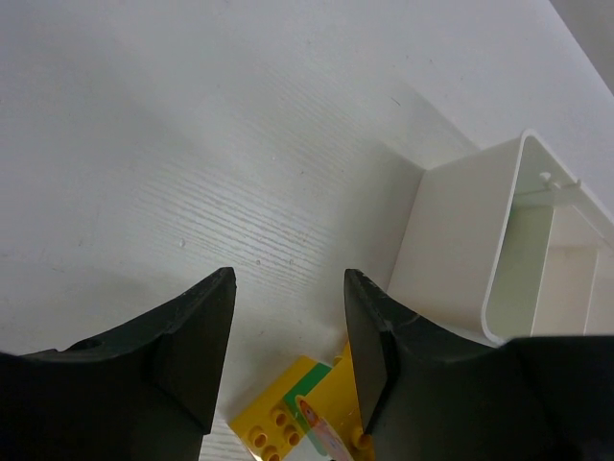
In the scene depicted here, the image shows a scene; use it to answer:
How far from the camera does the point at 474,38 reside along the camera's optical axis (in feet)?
1.208

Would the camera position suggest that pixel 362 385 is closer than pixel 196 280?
Yes

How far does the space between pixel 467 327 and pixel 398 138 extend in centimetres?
16.1

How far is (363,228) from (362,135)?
0.070m

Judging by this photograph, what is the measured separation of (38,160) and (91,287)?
6.5 cm

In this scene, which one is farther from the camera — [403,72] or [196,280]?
[403,72]

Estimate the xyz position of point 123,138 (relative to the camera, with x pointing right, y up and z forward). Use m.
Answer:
(-0.098, 0.051, 0.197)

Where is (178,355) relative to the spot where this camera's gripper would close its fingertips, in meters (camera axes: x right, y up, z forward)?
(-0.023, -0.011, -0.065)

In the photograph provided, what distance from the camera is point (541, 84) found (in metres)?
0.437

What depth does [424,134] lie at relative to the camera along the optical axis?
32.3 cm

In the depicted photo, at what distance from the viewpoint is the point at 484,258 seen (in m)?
0.222

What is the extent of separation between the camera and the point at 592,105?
0.511 meters

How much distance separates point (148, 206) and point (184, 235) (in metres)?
0.025

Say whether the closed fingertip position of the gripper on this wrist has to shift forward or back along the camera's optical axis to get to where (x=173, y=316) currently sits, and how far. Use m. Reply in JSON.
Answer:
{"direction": "back", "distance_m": 0.056}

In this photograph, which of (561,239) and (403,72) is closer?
(403,72)

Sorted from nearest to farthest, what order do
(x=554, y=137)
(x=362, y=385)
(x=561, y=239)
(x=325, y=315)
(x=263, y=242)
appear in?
1. (x=362, y=385)
2. (x=263, y=242)
3. (x=325, y=315)
4. (x=561, y=239)
5. (x=554, y=137)

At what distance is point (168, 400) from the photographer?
7.8 cm

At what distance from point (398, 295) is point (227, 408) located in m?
0.140

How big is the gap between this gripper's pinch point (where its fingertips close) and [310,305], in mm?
111

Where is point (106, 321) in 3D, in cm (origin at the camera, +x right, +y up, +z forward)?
(-10.3, -4.3, 19.0)

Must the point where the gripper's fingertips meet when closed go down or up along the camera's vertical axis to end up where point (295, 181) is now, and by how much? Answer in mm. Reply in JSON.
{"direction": "up", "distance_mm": 52}

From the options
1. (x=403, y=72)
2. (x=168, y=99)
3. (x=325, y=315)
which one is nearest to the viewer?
(x=168, y=99)

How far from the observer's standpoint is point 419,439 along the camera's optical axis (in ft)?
0.214

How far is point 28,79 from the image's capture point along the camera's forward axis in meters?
0.175

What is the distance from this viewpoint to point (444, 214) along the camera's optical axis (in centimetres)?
27.2

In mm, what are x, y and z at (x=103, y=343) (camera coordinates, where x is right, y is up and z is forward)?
(-41, -21, 74)

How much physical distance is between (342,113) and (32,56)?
0.186 metres
